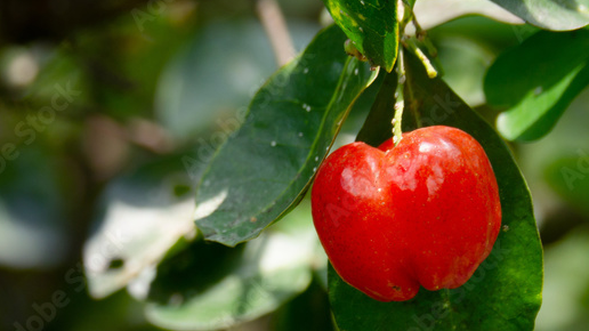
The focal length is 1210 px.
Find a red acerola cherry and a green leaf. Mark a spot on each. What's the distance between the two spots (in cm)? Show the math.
Red acerola cherry: pixel (408, 212), depth ~ 12.2 cm
Green leaf: pixel (466, 313), depth ~ 12.8 cm
Gap across the image ~ 1.3 cm
Depth gap = 12.8 - 12.2 = 0.6 cm
Total distance = sqrt(gap across the image**2 + depth gap**2) = sqrt(1.3**2 + 0.6**2) = 1.4 cm
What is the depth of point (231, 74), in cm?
23.4
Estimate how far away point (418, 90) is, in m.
0.13
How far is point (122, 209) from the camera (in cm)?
18.5
